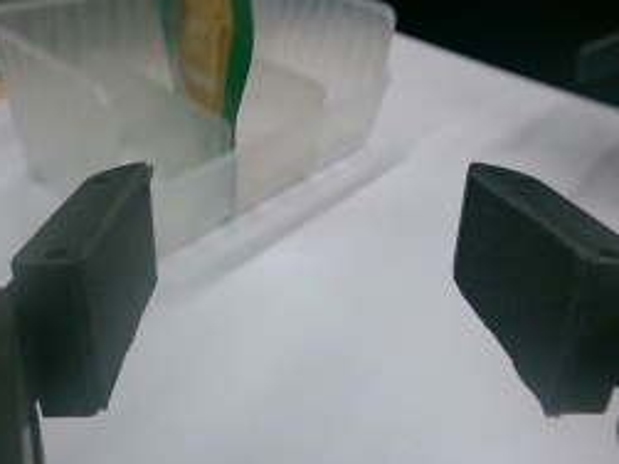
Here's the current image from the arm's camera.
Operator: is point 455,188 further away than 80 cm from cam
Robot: no
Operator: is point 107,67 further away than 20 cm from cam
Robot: yes
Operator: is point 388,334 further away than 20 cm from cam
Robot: yes
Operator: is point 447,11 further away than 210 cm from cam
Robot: no
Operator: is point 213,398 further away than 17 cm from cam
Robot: yes
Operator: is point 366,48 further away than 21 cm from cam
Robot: yes
